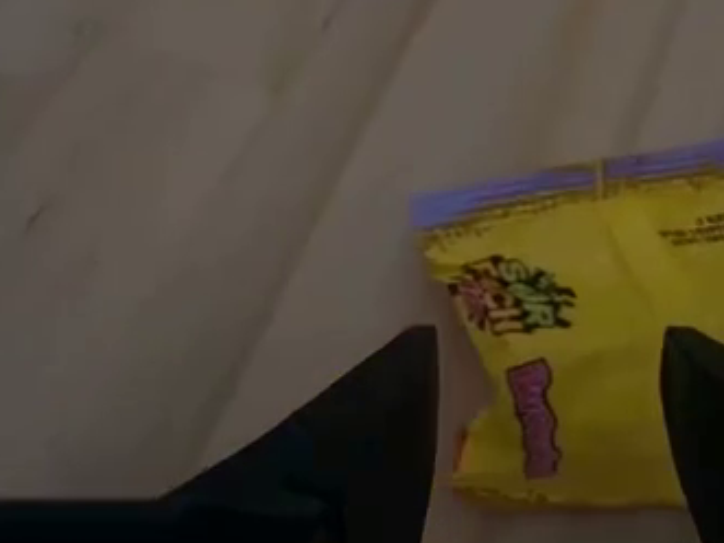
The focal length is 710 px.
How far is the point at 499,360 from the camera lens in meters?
0.128

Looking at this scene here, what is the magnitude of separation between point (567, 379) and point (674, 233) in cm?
3.8

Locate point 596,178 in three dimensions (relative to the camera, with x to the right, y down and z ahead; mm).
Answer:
(49, -19, 141)

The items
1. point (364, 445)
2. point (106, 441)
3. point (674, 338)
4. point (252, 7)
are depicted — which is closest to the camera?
point (364, 445)

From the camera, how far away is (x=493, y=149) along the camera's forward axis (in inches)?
5.94

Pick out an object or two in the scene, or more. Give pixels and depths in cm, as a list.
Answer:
- yellow packet (631, 344): 12.6 cm

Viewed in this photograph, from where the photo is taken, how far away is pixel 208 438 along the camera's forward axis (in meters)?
0.143

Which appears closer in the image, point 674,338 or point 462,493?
point 674,338

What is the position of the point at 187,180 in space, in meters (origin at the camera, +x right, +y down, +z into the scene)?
(-0.036, -0.019, 0.159)

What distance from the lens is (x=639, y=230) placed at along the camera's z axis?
0.133 metres

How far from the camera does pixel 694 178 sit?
139 millimetres

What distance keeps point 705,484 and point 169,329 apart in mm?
106

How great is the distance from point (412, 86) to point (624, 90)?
0.048 m

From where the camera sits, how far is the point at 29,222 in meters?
0.161

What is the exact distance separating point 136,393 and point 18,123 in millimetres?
67

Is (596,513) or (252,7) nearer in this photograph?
(596,513)

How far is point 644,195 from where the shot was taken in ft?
0.450

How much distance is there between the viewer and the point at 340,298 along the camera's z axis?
5.79 inches
